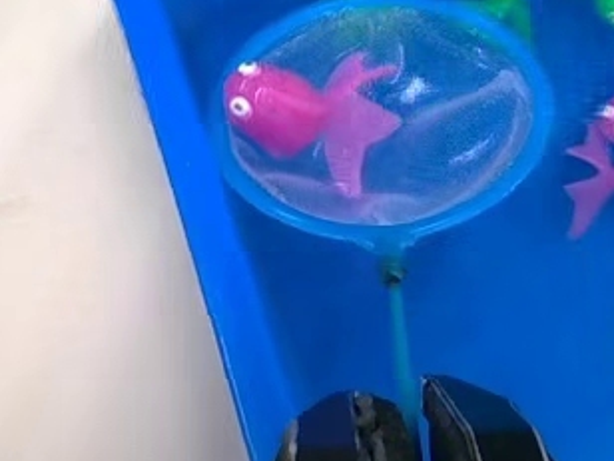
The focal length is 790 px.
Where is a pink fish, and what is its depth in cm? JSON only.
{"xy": [302, 106], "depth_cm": 17.5}
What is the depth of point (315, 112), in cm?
17.6
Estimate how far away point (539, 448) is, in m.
0.072
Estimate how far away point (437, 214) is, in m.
0.164
